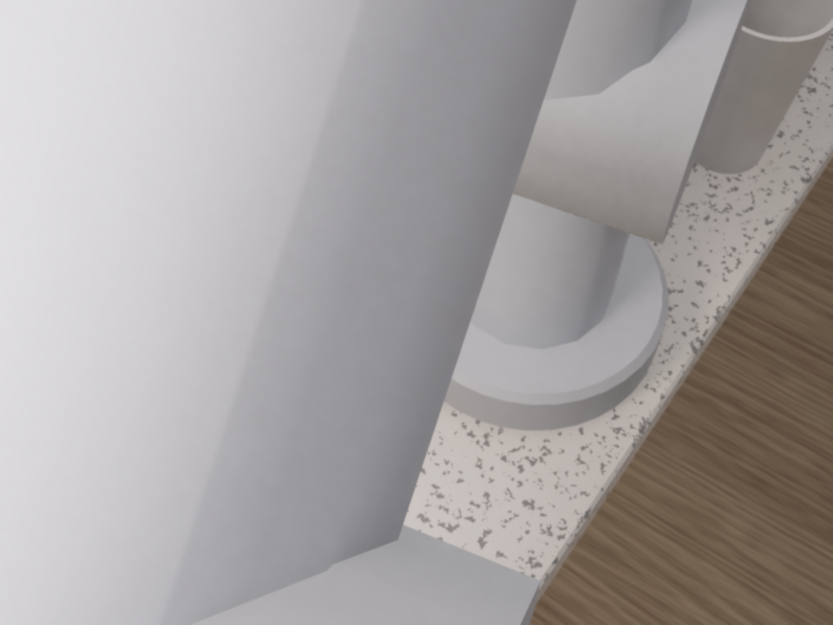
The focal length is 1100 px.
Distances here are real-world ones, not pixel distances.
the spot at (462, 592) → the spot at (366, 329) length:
34 mm
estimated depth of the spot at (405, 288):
119 mm
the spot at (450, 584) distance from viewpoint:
129 mm
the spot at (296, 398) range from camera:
113 mm
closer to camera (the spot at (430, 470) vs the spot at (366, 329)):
The spot at (366, 329)
